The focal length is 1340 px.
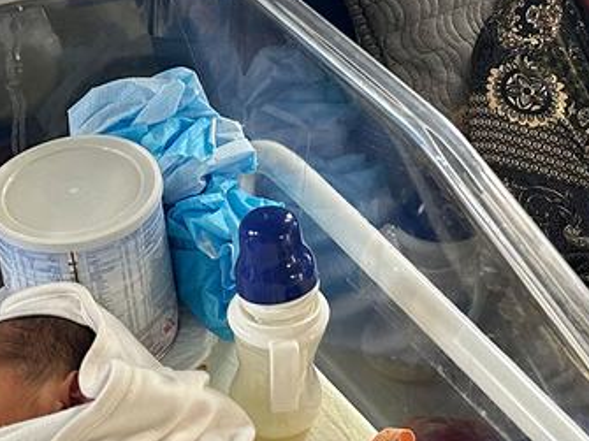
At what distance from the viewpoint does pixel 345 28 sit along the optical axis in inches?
55.9

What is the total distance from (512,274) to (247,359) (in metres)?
0.20

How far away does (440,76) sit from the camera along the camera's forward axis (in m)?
1.32

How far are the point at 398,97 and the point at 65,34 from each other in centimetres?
29

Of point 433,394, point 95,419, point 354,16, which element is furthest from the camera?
point 354,16

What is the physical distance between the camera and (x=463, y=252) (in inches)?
39.7

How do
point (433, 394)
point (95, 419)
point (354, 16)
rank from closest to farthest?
point (95, 419) < point (433, 394) < point (354, 16)

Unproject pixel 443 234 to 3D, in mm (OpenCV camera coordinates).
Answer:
(114, 11, 1021)

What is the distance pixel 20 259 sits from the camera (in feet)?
3.26

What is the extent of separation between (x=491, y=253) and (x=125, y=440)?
30 cm

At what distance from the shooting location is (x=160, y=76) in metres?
1.16

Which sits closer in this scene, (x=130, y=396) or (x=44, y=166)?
(x=130, y=396)

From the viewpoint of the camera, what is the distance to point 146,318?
1034 mm

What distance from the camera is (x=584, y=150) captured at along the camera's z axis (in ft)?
4.02

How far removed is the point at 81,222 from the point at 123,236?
1.5 inches

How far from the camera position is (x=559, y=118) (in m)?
1.22

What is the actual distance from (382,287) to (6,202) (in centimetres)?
28

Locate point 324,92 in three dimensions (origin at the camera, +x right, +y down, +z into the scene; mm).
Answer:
(25, -106, 1112)

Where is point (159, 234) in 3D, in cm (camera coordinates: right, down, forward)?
(-10, 1, 103)

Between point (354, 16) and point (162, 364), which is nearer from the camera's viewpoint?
point (162, 364)

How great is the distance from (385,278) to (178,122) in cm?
23

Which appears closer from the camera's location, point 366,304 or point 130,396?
point 130,396

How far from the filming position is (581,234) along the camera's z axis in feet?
3.94
